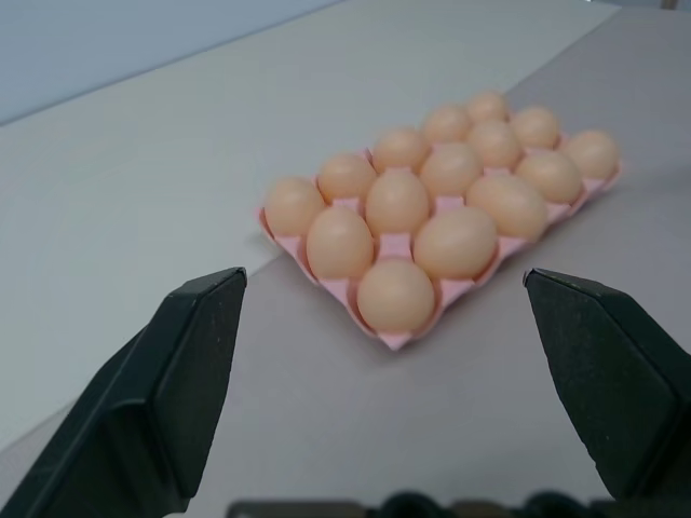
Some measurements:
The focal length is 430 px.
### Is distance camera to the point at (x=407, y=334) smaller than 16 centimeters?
No.

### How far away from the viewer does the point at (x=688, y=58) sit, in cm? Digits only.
45.7

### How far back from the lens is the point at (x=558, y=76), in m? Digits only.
0.446

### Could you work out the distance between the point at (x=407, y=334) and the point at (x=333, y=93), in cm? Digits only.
32.4

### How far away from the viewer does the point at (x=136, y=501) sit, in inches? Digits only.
2.5

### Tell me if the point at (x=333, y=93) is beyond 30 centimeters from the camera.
Yes.

